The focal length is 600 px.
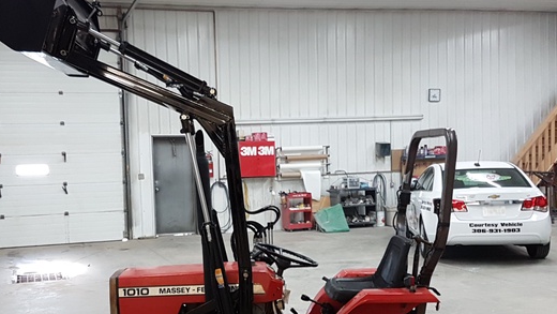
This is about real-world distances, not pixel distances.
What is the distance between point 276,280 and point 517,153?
46.3 ft

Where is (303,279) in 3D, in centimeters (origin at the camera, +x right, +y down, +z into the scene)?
(33, 164, 806)

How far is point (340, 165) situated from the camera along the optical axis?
48.3 feet

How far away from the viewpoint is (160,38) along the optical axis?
13.3 metres

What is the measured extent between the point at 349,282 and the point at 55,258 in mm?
7966

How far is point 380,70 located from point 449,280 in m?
8.05

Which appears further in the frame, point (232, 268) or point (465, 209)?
point (465, 209)

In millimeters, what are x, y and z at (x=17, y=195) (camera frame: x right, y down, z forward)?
(-5453, 798, 12164)

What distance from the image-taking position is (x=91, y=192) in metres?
12.7

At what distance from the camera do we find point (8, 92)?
12215 millimetres

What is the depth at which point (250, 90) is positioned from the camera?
14009 millimetres

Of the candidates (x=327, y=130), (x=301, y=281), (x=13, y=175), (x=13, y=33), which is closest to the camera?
(x=13, y=33)

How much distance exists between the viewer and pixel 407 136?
1514cm

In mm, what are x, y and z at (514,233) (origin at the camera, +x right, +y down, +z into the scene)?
(3329, 1090, 8778)

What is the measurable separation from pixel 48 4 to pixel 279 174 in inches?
450

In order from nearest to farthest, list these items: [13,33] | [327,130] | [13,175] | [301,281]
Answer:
[13,33], [301,281], [13,175], [327,130]

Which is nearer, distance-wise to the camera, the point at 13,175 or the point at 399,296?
the point at 399,296

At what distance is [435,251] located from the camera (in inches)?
127

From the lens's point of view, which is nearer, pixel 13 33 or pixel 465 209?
pixel 13 33

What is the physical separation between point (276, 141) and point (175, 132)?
2.41m

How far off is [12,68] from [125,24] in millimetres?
2563

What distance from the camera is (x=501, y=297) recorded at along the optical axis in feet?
22.6

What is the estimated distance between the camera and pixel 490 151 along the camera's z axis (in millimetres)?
15929
